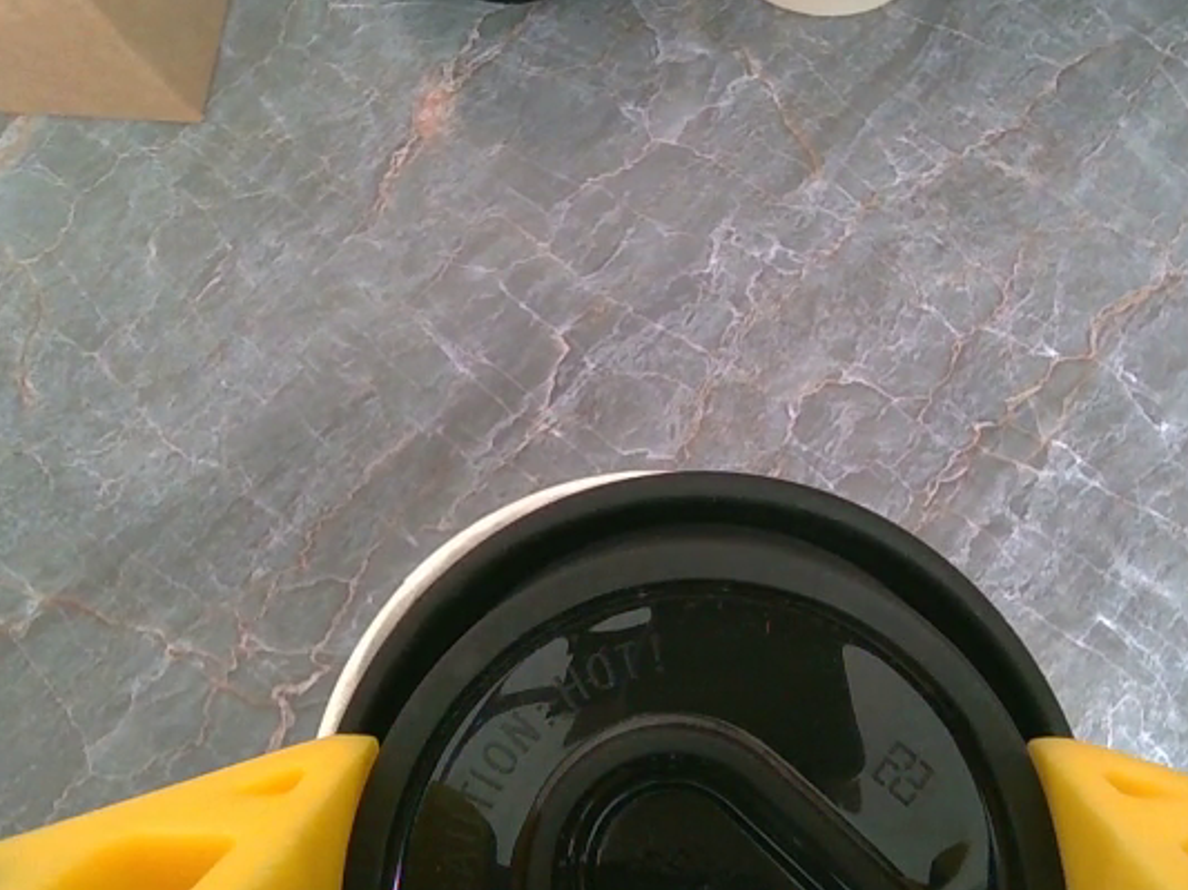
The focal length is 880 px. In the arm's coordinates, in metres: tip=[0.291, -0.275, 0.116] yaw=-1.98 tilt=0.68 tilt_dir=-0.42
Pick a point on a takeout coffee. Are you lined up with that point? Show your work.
Takeout coffee: pixel (700, 705)
Where the gripper would land if it went straight down: (700, 786)
Offset right in the image ≈ 0.000 m
Offset up in the image ≈ 0.009 m
Image right, in the arm's axes = (cos(yaw), sin(yaw)) = (cos(-1.98), sin(-1.98)) = (-0.398, -0.917)
Image up, in the arm's axes = (-sin(yaw), cos(yaw)) = (0.917, -0.398)
Move = offset right × image right + offset up × image up = 0.000 × (-0.398, -0.917) + 0.009 × (0.917, -0.398) = (0.008, -0.004) m
Target = tip + move = (0.291, -0.275) + (0.008, -0.004) = (0.299, -0.279) m
Length of the move = √(0.008² + (-0.004)²) = 0.009 m
Lined up (within 0.02 m)? 0.009 < 0.02, so yes
